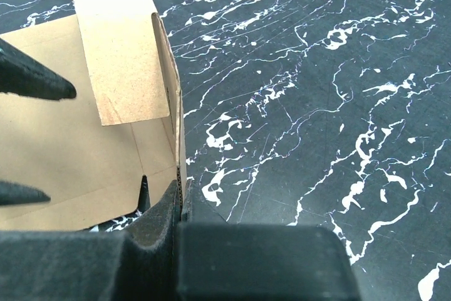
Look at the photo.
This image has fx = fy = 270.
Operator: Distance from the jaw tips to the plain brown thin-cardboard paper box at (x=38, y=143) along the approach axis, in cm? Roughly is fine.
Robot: Looks like 9 centimetres.
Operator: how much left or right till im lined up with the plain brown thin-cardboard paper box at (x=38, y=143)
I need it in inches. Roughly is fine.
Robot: 5 inches left.
